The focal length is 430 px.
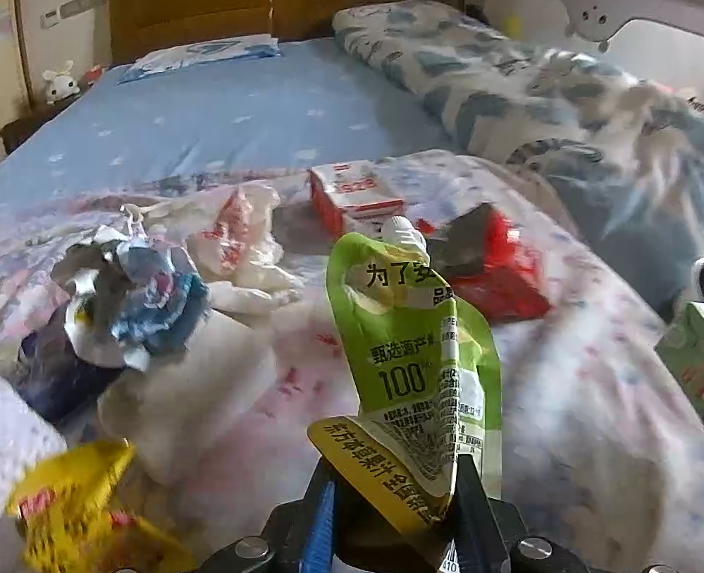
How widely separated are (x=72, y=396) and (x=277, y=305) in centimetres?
11.8

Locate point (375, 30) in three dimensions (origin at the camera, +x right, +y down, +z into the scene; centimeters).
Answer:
(6.6, -101.7, 150.9)

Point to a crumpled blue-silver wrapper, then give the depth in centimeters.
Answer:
(145, 296), 16.8 centimeters

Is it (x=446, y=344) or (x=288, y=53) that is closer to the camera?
(x=446, y=344)

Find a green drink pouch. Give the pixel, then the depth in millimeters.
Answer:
(413,353), 130 millimeters

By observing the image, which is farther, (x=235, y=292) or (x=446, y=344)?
(x=235, y=292)

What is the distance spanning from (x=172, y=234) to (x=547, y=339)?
0.28m

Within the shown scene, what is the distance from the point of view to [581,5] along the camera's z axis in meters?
1.12

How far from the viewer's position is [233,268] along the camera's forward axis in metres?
0.22

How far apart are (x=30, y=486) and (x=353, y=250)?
150 millimetres

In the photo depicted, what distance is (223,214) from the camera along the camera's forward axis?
220mm

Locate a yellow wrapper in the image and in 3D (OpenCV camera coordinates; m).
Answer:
[75,508], at (-0.097, 0.069, 0.112)

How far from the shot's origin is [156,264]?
0.17 metres

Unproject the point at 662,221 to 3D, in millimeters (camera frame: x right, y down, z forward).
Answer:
(290, -74, 336)

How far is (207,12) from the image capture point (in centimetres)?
172.3

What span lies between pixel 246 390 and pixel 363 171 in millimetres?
209

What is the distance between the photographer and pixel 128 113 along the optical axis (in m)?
1.02

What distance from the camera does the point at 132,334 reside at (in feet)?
0.55

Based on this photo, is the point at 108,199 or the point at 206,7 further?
the point at 206,7

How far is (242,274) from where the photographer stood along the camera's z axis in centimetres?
22.4

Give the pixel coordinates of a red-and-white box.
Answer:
[353,194]

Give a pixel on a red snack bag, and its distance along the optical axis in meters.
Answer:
(504, 275), 0.205 meters

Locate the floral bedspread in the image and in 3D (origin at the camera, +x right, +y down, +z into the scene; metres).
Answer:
(589, 459), at (0.107, 0.075, 0.164)
